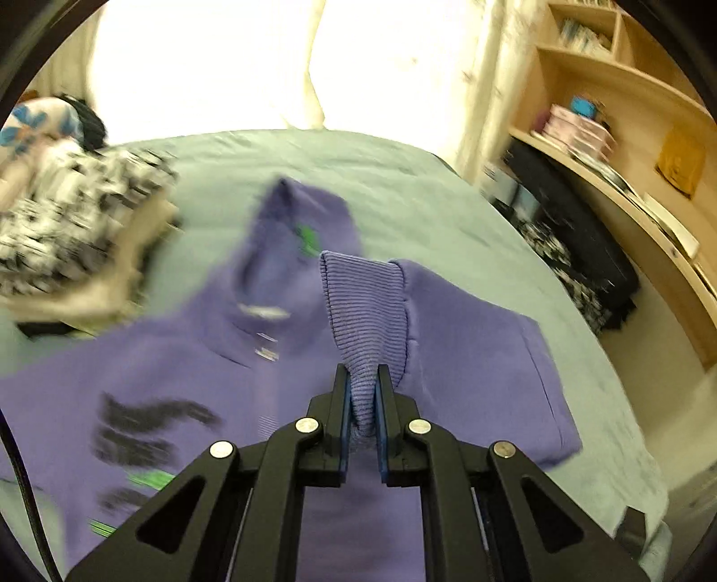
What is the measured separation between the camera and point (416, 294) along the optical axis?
18.9 cm

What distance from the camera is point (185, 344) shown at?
256 mm

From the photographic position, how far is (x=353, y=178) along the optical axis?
59.5 centimetres

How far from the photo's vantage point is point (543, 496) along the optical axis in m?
0.046

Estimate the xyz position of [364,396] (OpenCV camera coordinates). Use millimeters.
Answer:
(3, 38, 109)

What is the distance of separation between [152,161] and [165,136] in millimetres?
799

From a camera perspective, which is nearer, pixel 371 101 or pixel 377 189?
pixel 377 189

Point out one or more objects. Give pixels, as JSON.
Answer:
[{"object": "window", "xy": [269, 58]}]

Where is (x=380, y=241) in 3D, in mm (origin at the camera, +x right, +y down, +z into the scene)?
(38, -102, 448)

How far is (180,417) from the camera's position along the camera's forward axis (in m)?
0.209

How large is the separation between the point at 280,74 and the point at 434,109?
63.4cm

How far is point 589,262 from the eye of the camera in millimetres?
654

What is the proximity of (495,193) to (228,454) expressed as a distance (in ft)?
4.251

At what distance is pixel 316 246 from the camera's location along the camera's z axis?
377 millimetres

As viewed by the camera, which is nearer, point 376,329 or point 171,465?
point 376,329

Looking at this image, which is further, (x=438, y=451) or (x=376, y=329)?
(x=376, y=329)

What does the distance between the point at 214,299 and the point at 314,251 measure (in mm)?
150

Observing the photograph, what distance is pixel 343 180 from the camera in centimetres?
58.0
